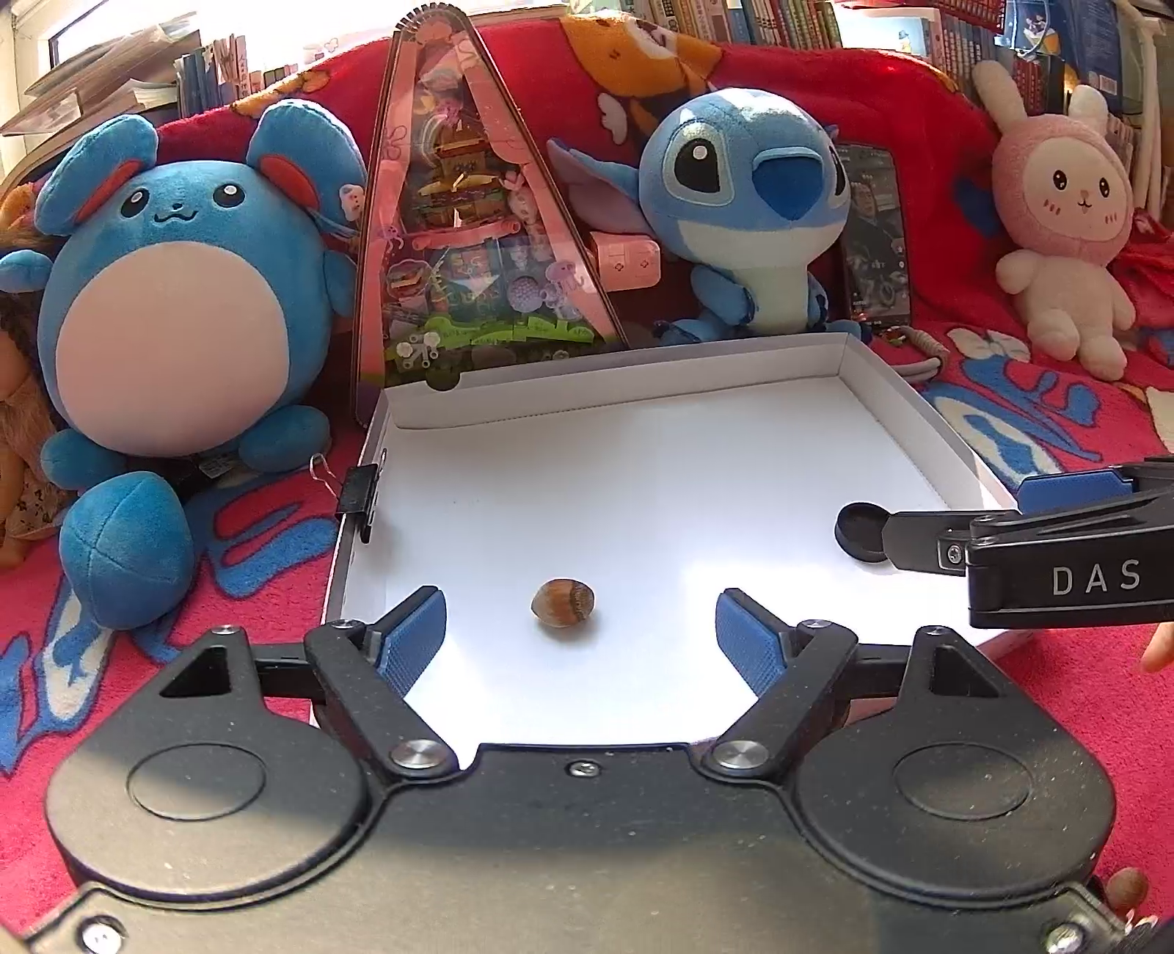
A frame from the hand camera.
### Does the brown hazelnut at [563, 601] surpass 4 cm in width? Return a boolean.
false

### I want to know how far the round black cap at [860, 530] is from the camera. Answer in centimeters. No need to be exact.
23 cm

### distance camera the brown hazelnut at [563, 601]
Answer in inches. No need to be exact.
8 in

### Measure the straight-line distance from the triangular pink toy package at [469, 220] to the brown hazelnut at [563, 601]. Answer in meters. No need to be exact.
0.21 m

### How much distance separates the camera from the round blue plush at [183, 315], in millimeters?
218 mm

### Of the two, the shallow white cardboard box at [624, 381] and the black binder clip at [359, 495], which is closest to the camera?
the black binder clip

